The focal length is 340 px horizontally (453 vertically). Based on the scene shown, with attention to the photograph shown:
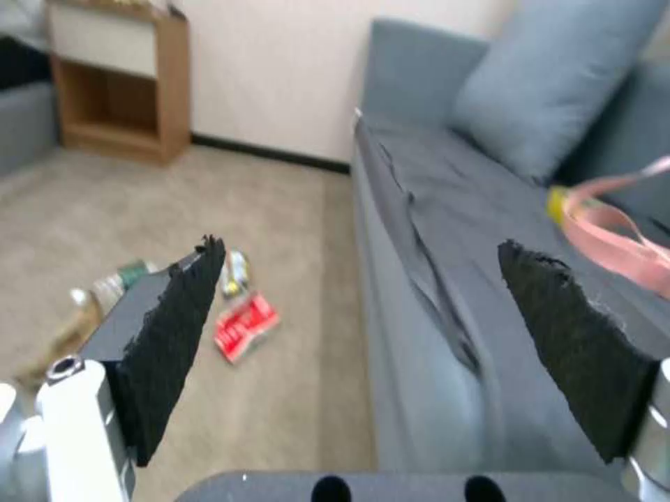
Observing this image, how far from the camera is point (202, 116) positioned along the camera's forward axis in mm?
1688

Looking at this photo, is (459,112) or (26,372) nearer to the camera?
(26,372)

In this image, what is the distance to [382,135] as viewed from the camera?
103.5cm

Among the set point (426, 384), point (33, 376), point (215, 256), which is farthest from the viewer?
point (33, 376)

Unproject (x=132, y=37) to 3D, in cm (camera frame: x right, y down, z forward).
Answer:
(-75.9, -60.4, 126.4)

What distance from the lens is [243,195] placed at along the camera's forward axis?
138.1 centimetres

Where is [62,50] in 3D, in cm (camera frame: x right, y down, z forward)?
(-102.9, -57.0, 127.5)

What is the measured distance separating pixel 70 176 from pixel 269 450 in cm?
114.5

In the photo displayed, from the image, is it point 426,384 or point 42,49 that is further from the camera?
point 42,49

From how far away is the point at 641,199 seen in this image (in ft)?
2.885

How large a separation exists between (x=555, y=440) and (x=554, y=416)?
0.053ft

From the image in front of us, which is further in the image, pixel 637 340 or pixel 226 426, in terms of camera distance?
pixel 226 426

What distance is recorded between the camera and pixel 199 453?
57.8 centimetres

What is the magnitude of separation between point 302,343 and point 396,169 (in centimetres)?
38.0

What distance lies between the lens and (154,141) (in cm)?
145.1

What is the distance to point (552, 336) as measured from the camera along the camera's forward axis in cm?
9.9

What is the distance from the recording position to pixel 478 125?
3.899ft

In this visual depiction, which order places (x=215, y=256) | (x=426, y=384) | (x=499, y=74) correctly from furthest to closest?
(x=499, y=74)
(x=426, y=384)
(x=215, y=256)

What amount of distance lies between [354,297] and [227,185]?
2.389 ft

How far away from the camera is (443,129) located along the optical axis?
4.537 ft

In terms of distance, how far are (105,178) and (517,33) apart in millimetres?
1543

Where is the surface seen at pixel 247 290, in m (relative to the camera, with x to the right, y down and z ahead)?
(-0.238, 0.078, 0.917)

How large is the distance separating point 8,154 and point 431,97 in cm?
158.2
